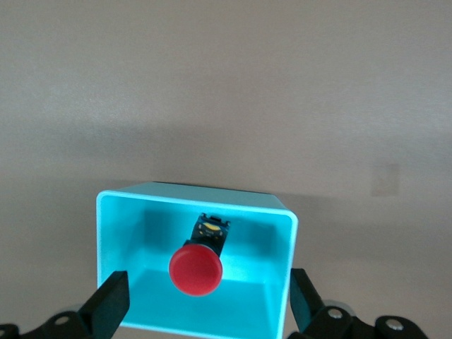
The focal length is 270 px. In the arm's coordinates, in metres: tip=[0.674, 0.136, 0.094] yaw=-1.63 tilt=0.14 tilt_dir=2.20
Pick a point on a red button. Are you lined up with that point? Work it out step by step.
Red button: pixel (195, 270)
Going straight down, the gripper lands at: (217, 254)
Offset right in the image ≈ -0.014 m
Offset up in the image ≈ -0.010 m
Image right, in the arm's axes = (cos(yaw), sin(yaw)) = (cos(-1.63), sin(-1.63)) = (-0.059, -0.998)
Image up, in the arm's axes = (-sin(yaw), cos(yaw)) = (0.998, -0.059)
Move = offset right * image right + offset up * image up = -0.014 * (-0.059, -0.998) + (-0.010) * (0.998, -0.059) = (-0.009, 0.015) m
Target = tip + move = (0.674, 0.136) + (-0.009, 0.015) = (0.665, 0.151) m
Length of the move = sqrt((-0.009)^2 + 0.015^2) = 0.017 m
Lined up (within 0.02 m)? 0.017 < 0.02, so yes
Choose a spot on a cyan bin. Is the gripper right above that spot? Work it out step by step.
Cyan bin: pixel (191, 198)
Going straight down, the gripper lands at: (217, 254)
Offset right in the image ≈ -0.020 m
Offset up in the image ≈ 0.036 m
Image right, in the arm's axes = (cos(yaw), sin(yaw)) = (cos(-1.63), sin(-1.63)) = (-0.059, -0.998)
Image up, in the arm's axes = (-sin(yaw), cos(yaw)) = (0.998, -0.059)
Move = offset right * image right + offset up * image up = -0.020 * (-0.059, -0.998) + 0.036 * (0.998, -0.059) = (0.037, 0.018) m
Target = tip + move = (0.674, 0.136) + (0.037, 0.018) = (0.711, 0.154) m
Length of the move = sqrt(0.037^2 + 0.018^2) = 0.041 m
Lined up (within 0.02 m)? 0.041 >= 0.02, so no
